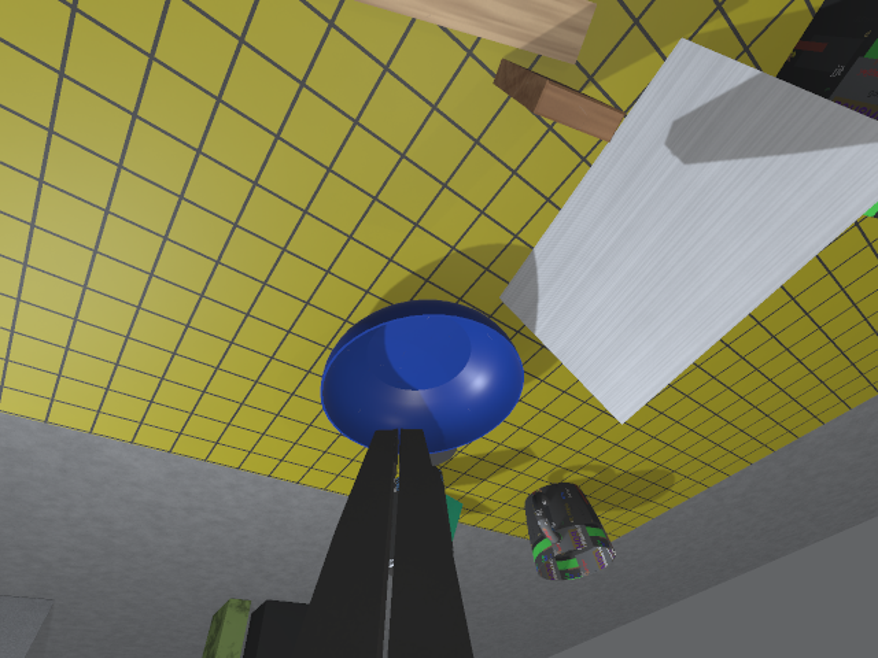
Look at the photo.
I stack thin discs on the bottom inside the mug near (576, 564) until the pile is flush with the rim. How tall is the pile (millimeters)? 64 millimetres
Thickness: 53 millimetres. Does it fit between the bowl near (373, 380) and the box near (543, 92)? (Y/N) Y
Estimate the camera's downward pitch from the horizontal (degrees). 50 degrees
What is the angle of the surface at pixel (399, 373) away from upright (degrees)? 90 degrees
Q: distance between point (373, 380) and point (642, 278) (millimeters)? 185 millimetres
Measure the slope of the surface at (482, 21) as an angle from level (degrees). 0 degrees
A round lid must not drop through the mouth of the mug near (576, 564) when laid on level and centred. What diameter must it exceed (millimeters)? 75 millimetres
